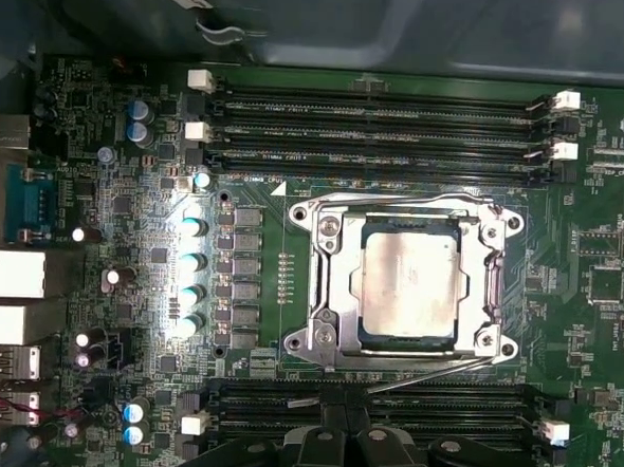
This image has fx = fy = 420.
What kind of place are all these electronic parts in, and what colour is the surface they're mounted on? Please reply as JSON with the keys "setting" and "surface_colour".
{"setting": "inside a computer case", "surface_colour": "green"}
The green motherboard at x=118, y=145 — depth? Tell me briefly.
The depth is 181 mm.
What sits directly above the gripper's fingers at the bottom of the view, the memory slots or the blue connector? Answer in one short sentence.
The memory slots are directly above the gripper's fingers.
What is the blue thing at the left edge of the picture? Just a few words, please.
A blue port connector
